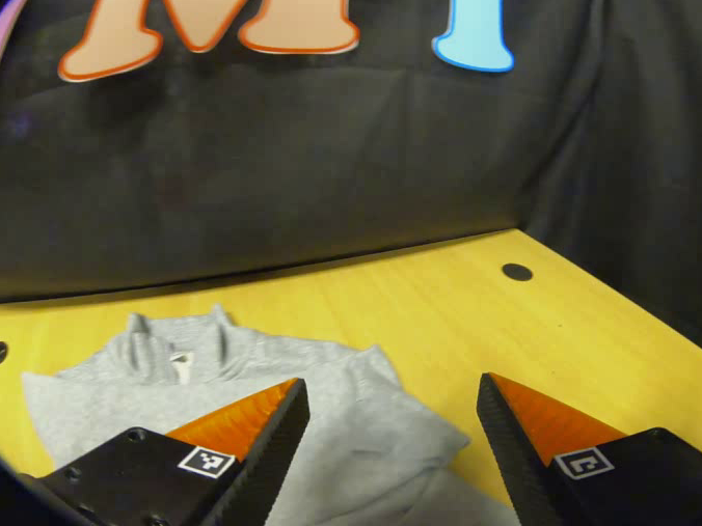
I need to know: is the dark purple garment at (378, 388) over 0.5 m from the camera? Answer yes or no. This image doesn't seem to have a dark purple garment in it.
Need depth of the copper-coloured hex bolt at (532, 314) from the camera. I can't tell, because I don't see any copper-coloured hex bolt.
Can you see the yellow wooden table? Answer yes or no. Yes
